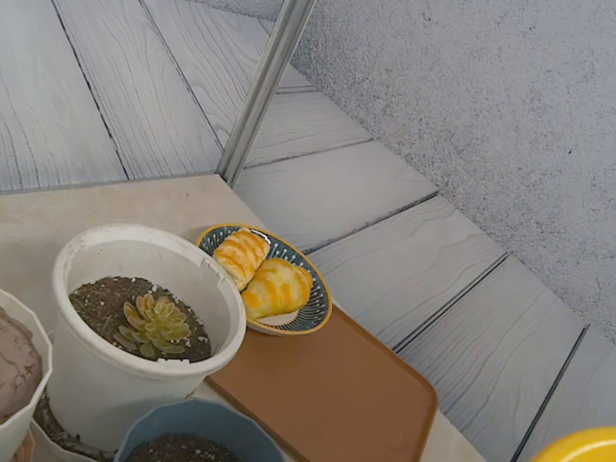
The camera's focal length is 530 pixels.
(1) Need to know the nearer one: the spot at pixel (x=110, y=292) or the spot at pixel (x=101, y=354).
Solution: The spot at pixel (x=101, y=354).
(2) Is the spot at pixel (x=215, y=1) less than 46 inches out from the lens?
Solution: Yes.
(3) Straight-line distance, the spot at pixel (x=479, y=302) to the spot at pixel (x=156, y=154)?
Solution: About 21.0 inches.
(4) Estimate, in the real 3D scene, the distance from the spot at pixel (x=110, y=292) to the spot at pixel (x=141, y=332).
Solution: About 2.3 inches.
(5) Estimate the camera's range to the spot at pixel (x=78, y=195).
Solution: About 27.8 inches.
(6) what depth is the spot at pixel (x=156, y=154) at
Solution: About 33.1 inches.
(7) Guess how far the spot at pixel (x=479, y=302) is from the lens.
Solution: About 30.2 inches.
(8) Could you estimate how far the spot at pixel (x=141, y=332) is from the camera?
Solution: About 17.4 inches.
